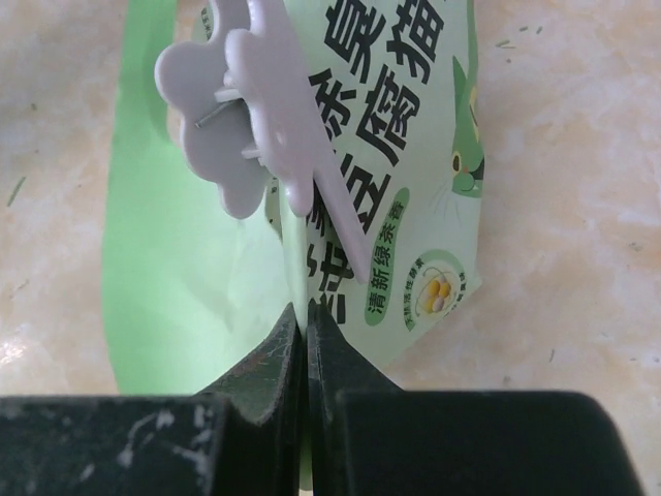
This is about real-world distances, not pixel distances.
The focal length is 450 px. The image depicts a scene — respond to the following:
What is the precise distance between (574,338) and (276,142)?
0.232 meters

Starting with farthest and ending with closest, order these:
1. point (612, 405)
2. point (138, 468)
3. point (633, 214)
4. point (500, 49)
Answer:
point (500, 49), point (633, 214), point (612, 405), point (138, 468)

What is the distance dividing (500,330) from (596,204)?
0.100 m

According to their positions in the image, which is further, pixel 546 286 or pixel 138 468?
pixel 546 286

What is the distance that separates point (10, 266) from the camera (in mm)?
330

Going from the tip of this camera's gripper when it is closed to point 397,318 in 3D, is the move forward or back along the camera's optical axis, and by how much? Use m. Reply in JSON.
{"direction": "forward", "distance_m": 0.040}

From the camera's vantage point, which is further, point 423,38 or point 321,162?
point 423,38

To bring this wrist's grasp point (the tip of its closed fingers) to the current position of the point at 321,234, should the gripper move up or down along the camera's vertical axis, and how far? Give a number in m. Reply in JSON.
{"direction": "up", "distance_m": 0.026}

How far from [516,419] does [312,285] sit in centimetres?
11.9

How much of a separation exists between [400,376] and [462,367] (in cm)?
3.8

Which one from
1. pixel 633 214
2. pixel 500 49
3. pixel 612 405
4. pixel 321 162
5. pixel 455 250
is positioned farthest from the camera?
pixel 500 49

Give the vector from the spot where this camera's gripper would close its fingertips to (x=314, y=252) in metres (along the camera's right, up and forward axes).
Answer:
(0.002, 0.020, 0.000)

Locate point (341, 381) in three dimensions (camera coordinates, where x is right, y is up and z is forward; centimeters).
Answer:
(0.2, -2.5, 8.4)

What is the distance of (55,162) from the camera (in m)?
0.344

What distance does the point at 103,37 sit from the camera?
0.363m

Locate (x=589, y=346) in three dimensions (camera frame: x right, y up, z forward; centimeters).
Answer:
(15.2, -5.8, 26.3)

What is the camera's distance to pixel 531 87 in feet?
0.990

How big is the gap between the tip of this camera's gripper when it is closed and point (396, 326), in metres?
0.054

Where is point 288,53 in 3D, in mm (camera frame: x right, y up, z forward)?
(-12, 54, 124)

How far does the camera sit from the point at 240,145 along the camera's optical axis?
0.401ft

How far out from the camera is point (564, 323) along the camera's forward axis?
0.268m

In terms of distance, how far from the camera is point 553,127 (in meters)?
0.294

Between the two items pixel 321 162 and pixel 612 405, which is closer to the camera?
pixel 321 162

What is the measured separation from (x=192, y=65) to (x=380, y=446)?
0.104 meters

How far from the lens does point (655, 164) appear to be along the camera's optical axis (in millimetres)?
280

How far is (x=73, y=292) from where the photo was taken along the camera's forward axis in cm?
31.8

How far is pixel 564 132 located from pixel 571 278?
0.096m
